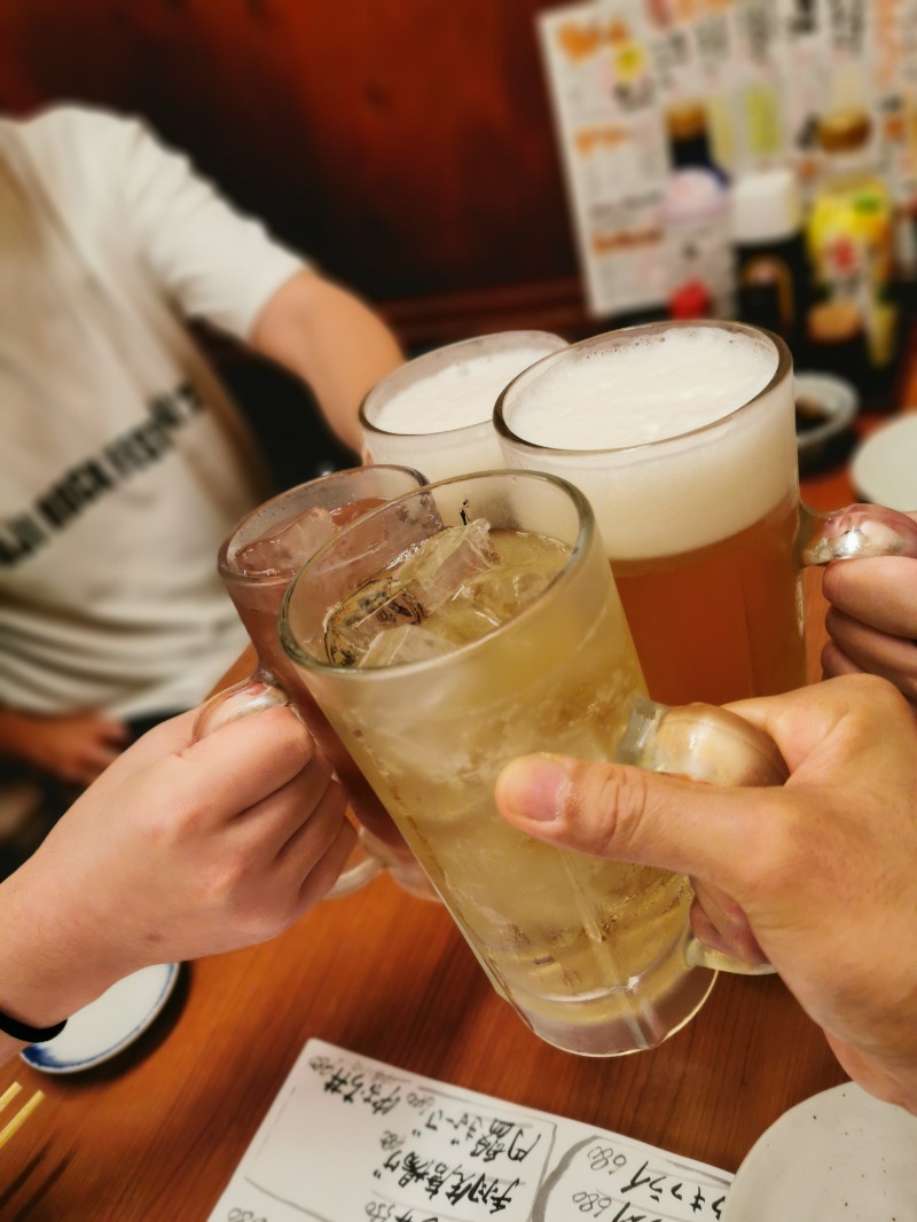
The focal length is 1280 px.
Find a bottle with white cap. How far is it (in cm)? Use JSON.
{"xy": [770, 252], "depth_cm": 78.5}
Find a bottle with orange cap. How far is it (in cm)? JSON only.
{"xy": [853, 253], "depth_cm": 77.5}
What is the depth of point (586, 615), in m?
0.349
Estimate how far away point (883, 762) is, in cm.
35.0
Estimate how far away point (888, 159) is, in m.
0.847
